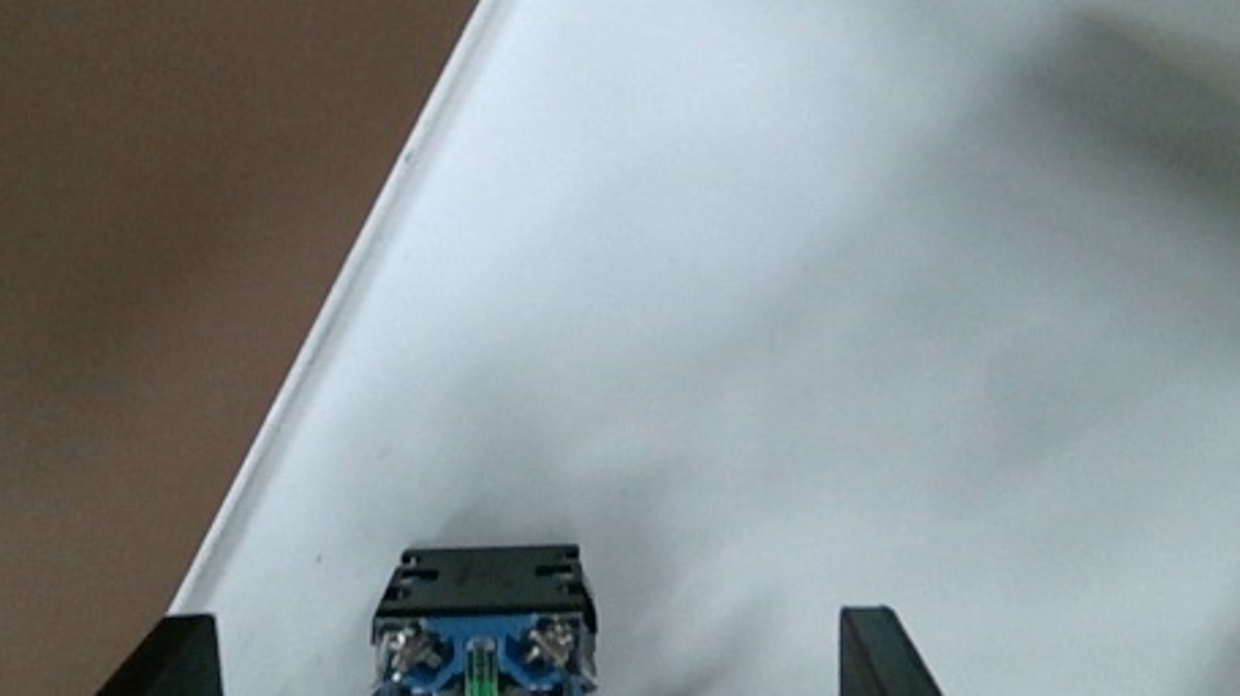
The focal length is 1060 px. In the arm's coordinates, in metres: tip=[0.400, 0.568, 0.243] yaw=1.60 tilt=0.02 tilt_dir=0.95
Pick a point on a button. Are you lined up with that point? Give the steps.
Button: pixel (488, 689)
Going straight down, the gripper lands at: (533, 576)
Error right in the image: about -0.007 m
Error up in the image: about -0.016 m
Image right, in the arm's axes = (cos(yaw), sin(yaw)) = (cos(1.60), sin(1.60)) = (-0.029, 1.000)
Image up, in the arm's axes = (-sin(yaw), cos(yaw)) = (-1.000, -0.029)
Move = error right * image right + error up * image up = -0.007 * (-0.029, 1.000) + (-0.016) * (-1.000, -0.029) = (0.016, -0.007) m
Goal = tip + move = (0.400, 0.568) + (0.016, -0.007) = (0.416, 0.561) m
Distance to move = sqrt(0.016^2 + (-0.007)^2) = 0.017 m
Lined up (within 0.02 m)? 0.017 < 0.02, so yes
